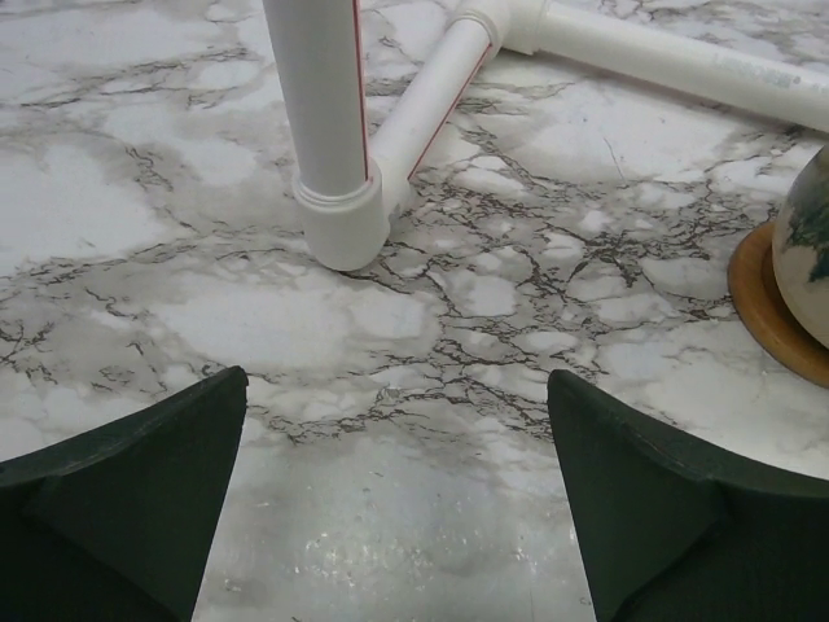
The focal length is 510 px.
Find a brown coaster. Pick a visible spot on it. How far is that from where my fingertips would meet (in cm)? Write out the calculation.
Where the fingertips would meet: at (395, 381), depth ≈ 14.9 cm
Brown coaster: at (764, 311), depth ≈ 20.8 cm
Ahead = object depth − fingertip depth = 20.8 − 14.9 = 5.9 cm
Right of the fingertips ≈ 15.0 cm
Down from the fingertips ≈ -2.1 cm
Distance = √(ahead² + right² + down²) = √(5.9² + 15.0² + (-2.1)²) = 16.3 cm
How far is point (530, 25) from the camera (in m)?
0.29
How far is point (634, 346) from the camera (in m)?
0.21
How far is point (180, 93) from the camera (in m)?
0.28
